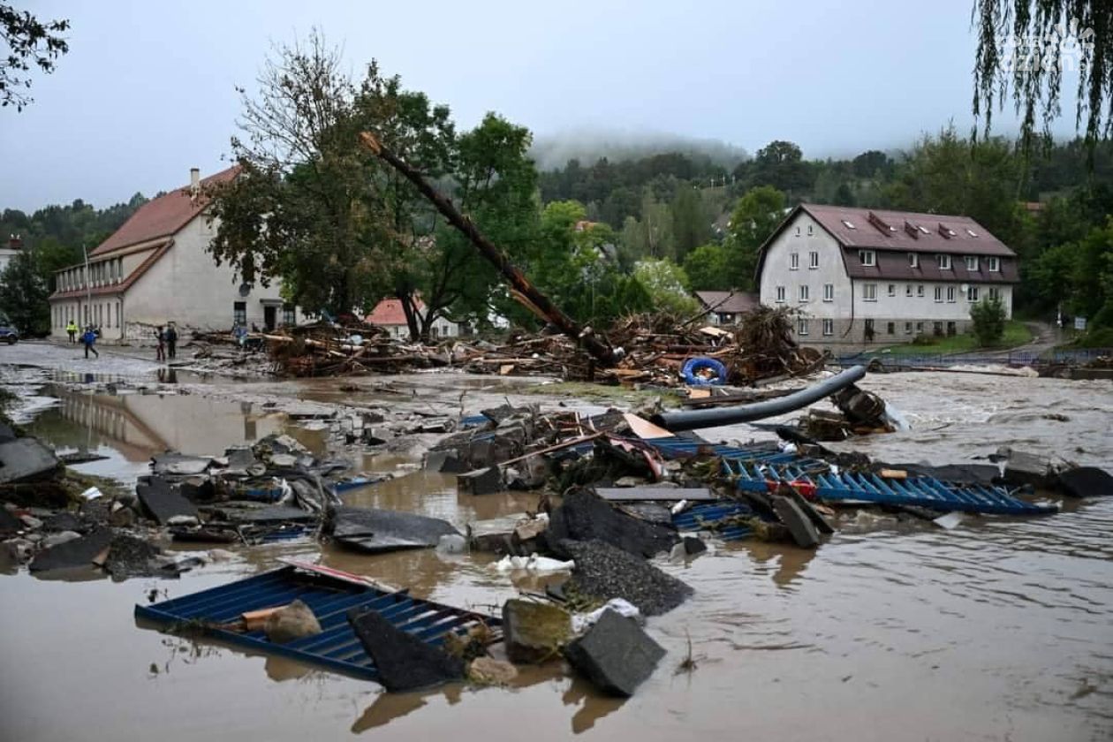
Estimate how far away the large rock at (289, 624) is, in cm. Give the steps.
Endpoints: (267, 636), (314, 614)
Real span ≈ 28.5 cm
Span in the image = √((314 − 267)² + (636 − 614)²) = 52 px
Focal length ≈ 920 px
Distance = focal length × real span ÷ span in the image = 920 × 28.5 ÷ 52 = 504.2 cm
